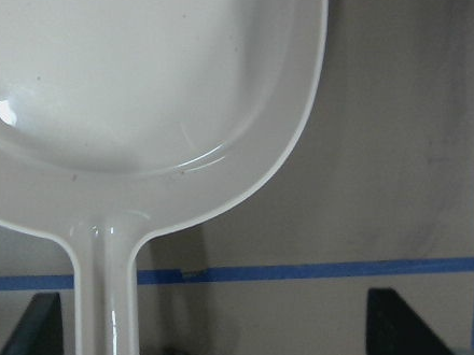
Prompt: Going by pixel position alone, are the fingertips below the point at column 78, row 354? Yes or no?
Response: no

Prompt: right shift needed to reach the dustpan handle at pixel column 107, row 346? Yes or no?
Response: no

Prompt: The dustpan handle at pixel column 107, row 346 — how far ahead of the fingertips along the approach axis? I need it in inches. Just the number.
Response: 3.2

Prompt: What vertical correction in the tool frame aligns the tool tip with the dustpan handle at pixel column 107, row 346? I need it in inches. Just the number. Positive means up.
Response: -2.4

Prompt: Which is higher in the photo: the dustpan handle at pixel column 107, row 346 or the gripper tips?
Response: the gripper tips

